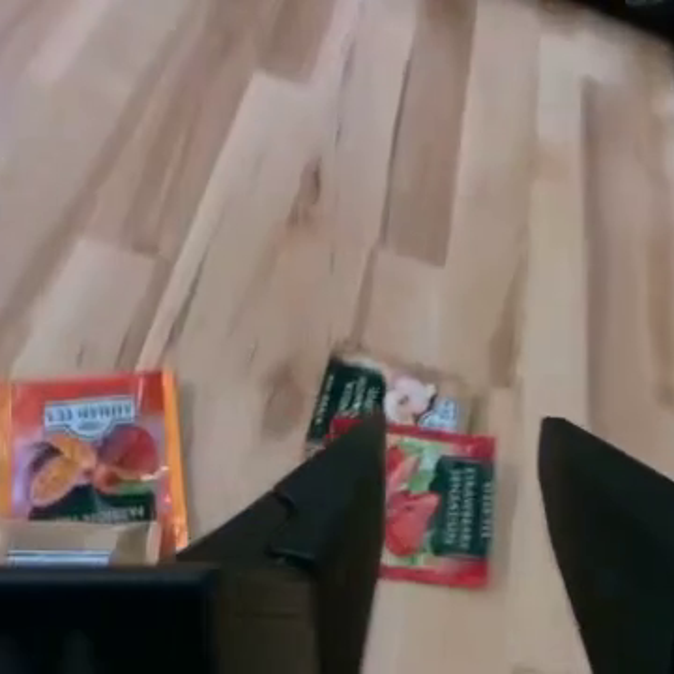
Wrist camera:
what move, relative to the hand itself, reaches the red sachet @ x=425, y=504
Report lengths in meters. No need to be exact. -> left 0.01, down 0.10 and forward 0.13
